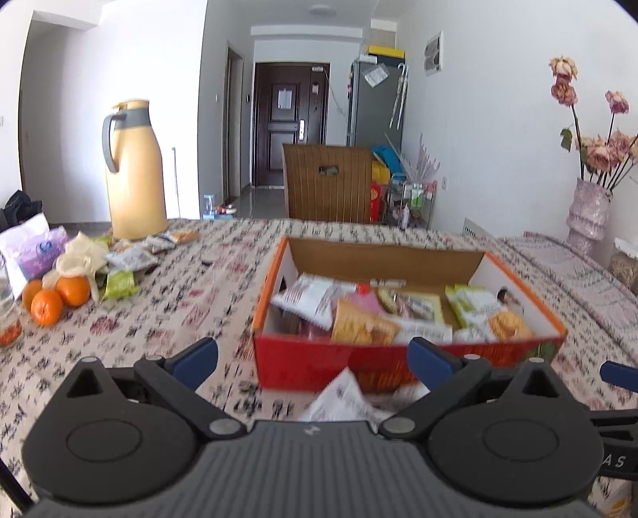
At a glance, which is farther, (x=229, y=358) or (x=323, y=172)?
(x=323, y=172)

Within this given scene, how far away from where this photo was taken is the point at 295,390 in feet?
0.83

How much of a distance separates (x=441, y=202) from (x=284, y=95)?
341.1cm

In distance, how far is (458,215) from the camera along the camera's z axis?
1637 mm

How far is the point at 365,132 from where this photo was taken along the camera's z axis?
2.80 m

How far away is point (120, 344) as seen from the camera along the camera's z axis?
28.4 centimetres

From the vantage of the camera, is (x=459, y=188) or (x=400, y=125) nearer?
(x=459, y=188)

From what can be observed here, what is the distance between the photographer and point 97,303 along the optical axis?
349mm

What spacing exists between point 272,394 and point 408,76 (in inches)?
124.06

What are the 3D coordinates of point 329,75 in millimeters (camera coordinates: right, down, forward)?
(252, -2939, 3918)

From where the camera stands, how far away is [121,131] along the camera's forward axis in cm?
47.6

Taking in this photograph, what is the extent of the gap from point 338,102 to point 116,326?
15.279 ft

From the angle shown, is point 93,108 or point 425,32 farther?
point 93,108

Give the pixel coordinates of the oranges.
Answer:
(56, 299)

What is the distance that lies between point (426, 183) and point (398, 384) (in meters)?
2.04

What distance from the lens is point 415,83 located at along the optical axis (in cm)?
227.6

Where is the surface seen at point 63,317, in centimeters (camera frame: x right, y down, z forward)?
(-35.3, 7.2, 30.5)

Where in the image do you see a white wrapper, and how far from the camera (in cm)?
(347, 398), 20.6 cm

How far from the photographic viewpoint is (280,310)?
1.024 ft

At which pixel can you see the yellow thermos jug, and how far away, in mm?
(133, 171), 512 mm
